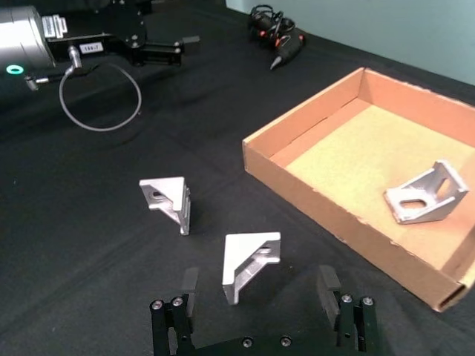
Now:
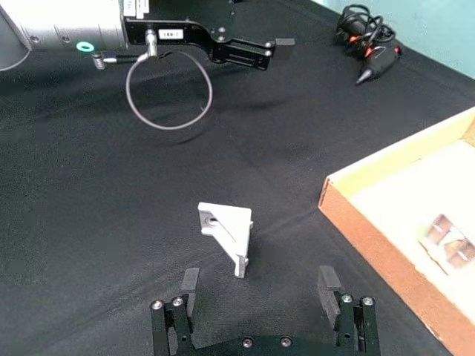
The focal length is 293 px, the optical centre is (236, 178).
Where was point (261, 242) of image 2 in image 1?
[201, 204]
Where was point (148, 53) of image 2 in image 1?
[73, 66]
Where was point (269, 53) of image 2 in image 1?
[178, 50]
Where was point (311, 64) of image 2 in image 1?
[231, 60]
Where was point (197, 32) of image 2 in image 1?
[115, 43]
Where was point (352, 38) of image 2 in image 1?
[262, 33]
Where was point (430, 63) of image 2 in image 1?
[331, 43]
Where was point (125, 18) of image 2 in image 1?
[46, 39]
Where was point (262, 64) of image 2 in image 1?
[175, 60]
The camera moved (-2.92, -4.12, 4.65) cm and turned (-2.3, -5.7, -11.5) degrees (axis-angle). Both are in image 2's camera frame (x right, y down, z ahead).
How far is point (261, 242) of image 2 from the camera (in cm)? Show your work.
Same point in image 1: (201, 204)
Lens distortion: small
Without the rotation = (201, 204) rotated by (2.3, 5.7, 11.5) degrees = (227, 188)
Shift in y = 188 − 242 = -54 px
Pixels from centre = 188 − 178 = 10 px
Depth = (focal length × move down − pixels from centre × move ahead) ÷ shift = (293 × (-4.12) − 10 × 4.65) ÷ (-54) = (-1207.16 − 46.5) ÷ (-54) = -1253.66 ÷ (-54) = 23.2 cm
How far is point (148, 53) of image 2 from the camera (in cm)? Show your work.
Same point in image 1: (73, 66)
Lens distortion: small
Without the rotation = (73, 66) rotated by (2.3, 5.7, 11.5) degrees = (132, 31)
Shift in y = 31 − 53 = -22 px
Pixels from centre = 31 − 178 = -147 px
Depth = (focal length × move down − pixels from centre × move ahead) ÷ shift = (293 × (-4.12) − (-147) × 4.65) ÷ (-22) = (-1207.16 − (-683.55)) ÷ (-22) = -523.61 ÷ (-22) = 23.8 cm
